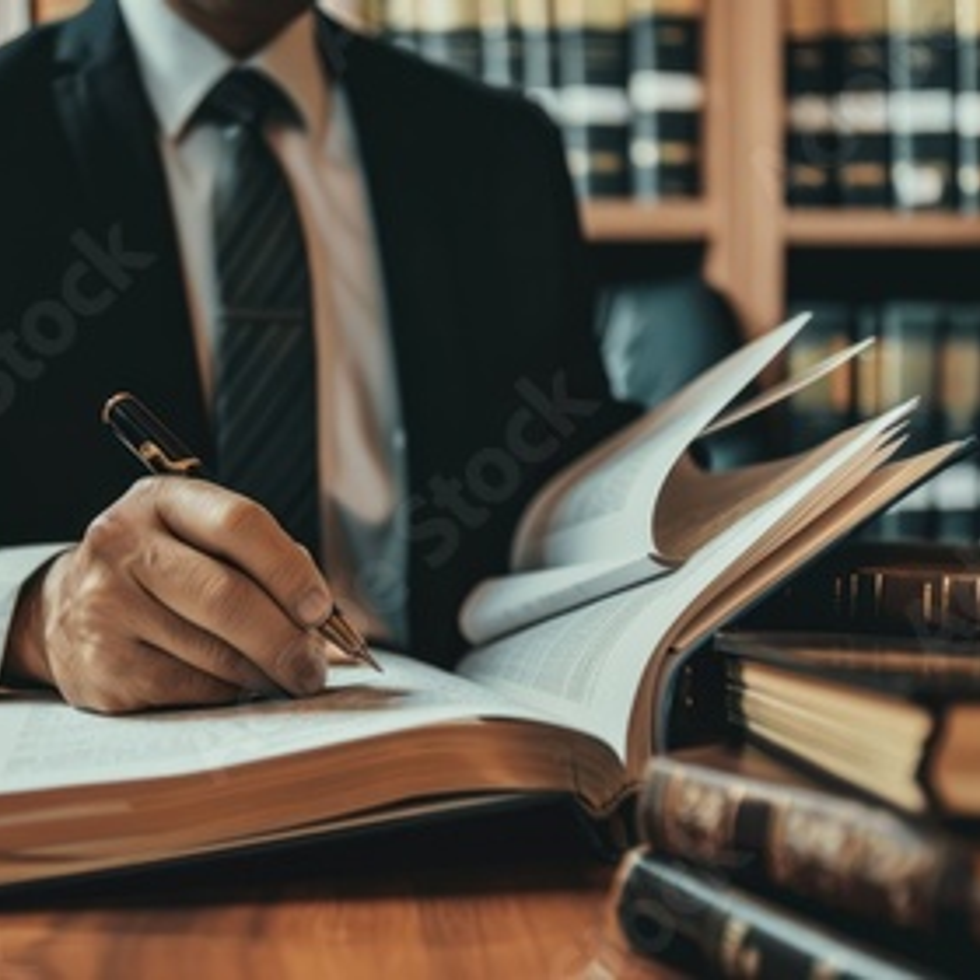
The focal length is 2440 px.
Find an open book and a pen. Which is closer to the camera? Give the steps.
Open book: pixel (414, 719), depth ≈ 75.8 cm
Pen: pixel (187, 463), depth ≈ 92.9 cm
Depths: 75.8 < 92.9
Closer to the camera: open book
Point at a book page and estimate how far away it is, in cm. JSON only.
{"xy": [190, 736], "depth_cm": 79.6}
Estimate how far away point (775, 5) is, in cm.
163.6
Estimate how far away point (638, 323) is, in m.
1.586
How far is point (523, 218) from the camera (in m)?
1.416
